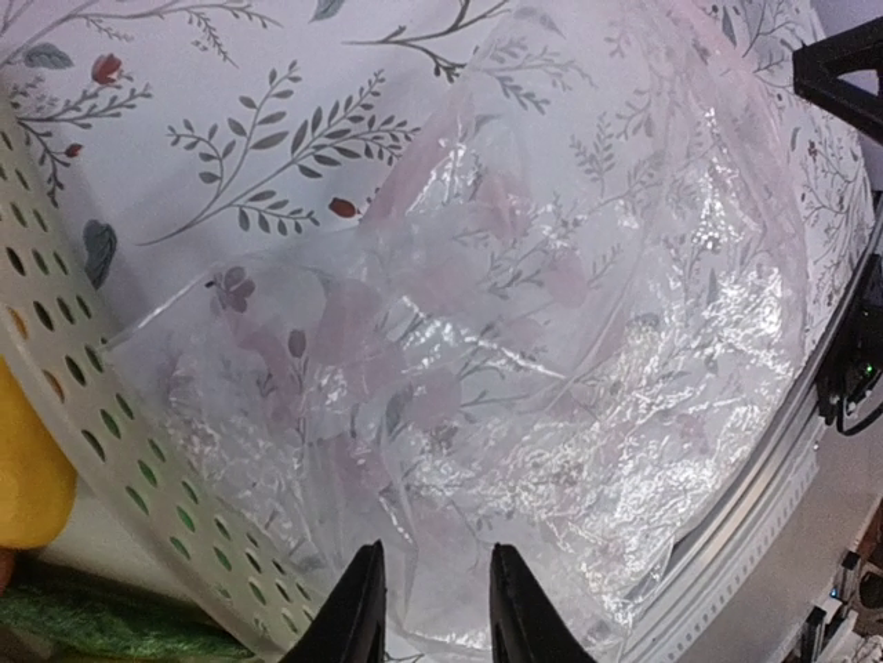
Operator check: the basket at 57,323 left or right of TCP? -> Left, judging by the image.
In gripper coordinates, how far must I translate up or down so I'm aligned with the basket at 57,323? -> Move 5.1 cm up.
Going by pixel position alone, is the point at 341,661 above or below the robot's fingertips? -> The point at 341,661 appears below the robot's fingertips in the picture.
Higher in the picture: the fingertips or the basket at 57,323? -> The basket at 57,323 is higher in the picture.
